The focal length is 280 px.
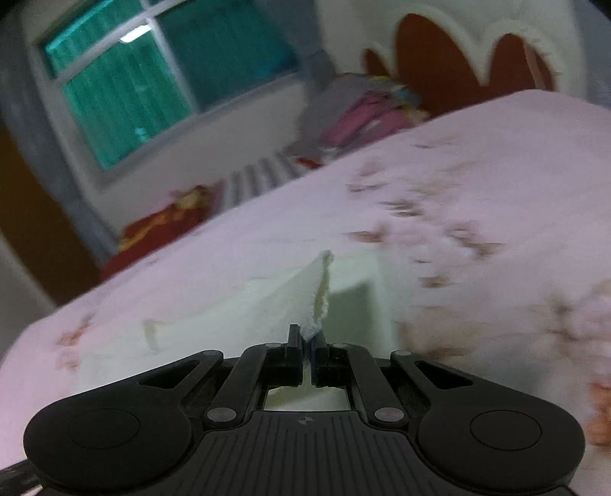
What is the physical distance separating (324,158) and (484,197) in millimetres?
1025

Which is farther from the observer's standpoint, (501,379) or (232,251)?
(232,251)

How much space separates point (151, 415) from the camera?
2.02 inches

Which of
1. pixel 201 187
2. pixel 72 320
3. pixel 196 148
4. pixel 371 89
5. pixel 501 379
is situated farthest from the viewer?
pixel 196 148

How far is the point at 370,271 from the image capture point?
249mm

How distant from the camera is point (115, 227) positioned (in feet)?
5.584

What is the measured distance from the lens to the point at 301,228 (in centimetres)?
34.5

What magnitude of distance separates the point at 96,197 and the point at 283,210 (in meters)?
1.898

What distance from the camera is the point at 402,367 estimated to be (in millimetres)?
80

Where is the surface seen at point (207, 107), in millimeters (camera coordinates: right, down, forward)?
(-636, -1014, 1540)

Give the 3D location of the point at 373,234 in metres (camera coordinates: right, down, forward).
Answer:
(0.069, -0.032, 0.290)

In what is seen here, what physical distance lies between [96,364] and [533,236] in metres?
0.527

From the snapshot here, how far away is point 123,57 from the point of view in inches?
46.33

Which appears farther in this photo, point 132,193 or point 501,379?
point 132,193

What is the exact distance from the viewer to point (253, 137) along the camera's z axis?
1674mm

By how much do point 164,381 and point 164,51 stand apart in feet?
6.611

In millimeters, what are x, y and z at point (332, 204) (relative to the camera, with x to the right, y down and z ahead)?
(32, -79, 364)

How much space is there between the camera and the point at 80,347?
0.338 metres

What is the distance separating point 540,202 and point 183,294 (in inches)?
16.94

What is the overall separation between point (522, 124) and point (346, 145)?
860mm

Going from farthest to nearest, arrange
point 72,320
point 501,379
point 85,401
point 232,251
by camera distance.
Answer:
1. point 72,320
2. point 232,251
3. point 501,379
4. point 85,401

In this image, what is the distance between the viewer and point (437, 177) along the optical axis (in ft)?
1.053

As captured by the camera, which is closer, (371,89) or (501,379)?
(501,379)
